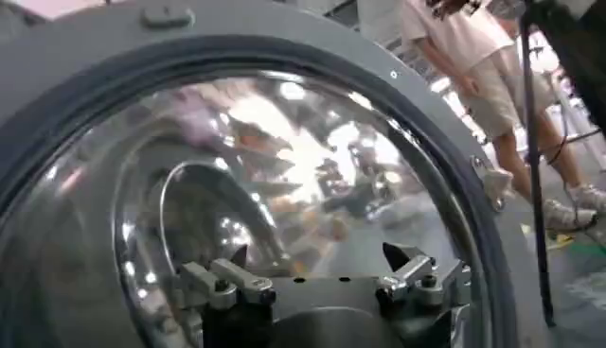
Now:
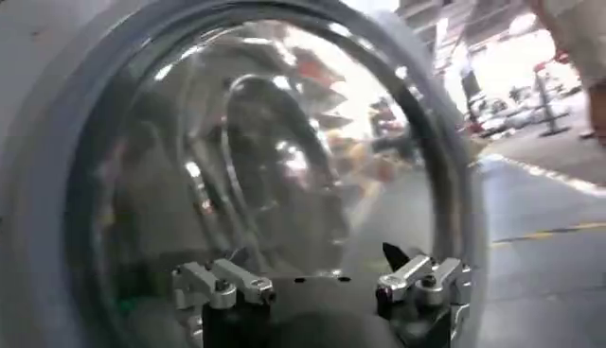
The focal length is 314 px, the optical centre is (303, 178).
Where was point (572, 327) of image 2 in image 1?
out of view
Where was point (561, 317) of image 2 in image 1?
out of view
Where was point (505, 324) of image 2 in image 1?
out of view
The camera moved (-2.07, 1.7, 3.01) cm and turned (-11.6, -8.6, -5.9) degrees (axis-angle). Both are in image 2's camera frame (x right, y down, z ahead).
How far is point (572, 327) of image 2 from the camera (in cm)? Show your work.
In image 1: out of view, so can't triangulate
Depth ≈ 76.9 cm
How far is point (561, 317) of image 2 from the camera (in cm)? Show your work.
In image 1: out of view, so can't triangulate
Depth ≈ 81.9 cm
